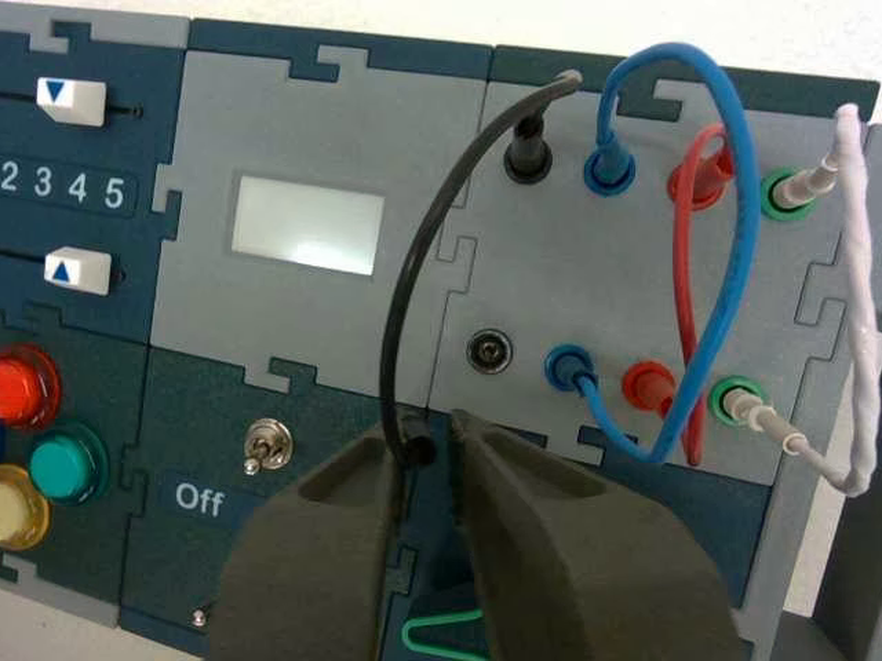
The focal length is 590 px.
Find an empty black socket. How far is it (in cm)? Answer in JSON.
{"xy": [488, 353], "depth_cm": 17.4}
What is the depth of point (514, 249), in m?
0.171
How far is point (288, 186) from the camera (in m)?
0.186
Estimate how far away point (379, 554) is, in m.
0.075
